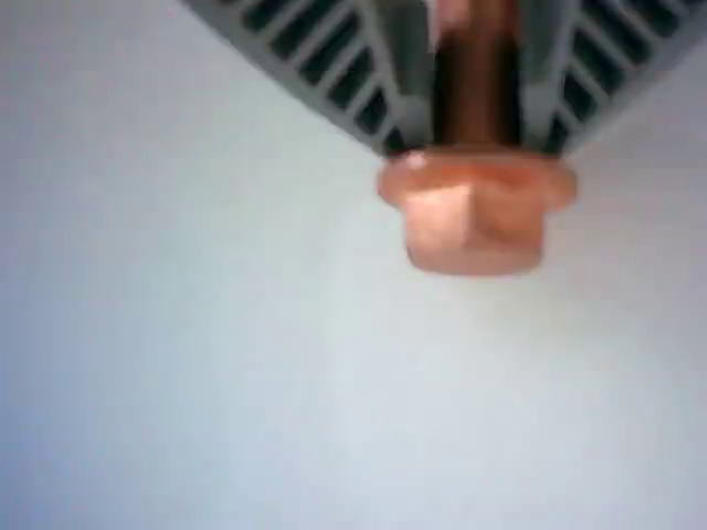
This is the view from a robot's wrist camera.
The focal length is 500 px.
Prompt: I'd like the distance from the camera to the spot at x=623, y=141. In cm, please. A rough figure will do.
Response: I'd estimate 13 cm.

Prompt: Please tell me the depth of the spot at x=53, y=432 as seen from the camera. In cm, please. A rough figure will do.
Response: Maybe 11 cm.

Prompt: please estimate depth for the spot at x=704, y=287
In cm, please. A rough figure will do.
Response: 15 cm or so.

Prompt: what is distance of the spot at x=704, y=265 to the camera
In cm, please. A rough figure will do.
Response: 14 cm, roughly.

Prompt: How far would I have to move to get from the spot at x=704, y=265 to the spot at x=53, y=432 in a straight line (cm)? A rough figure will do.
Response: Around 17 cm.

